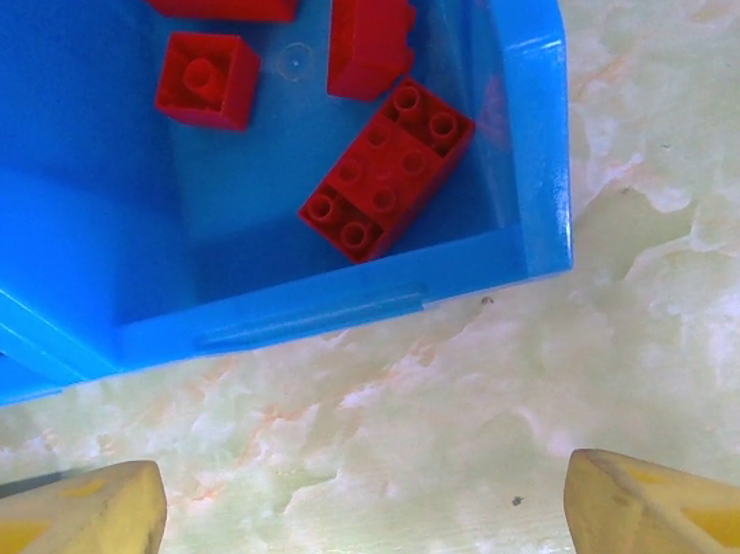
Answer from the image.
<question>Does the width of the red lego located at [415, 141] fall short of 0.06 meters?</question>
<answer>yes</answer>
<question>Pretend the robot grabs the red lego located at [415, 141] and brings it to the blue tray located at [99, 237]. Does the gripper carry it left or right in the frame?</question>
<answer>left</answer>
<question>With the red lego located at [415, 141] as the fixed target, is the blue tray located at [99, 237] moved down or up in the image?</question>
<answer>up</answer>
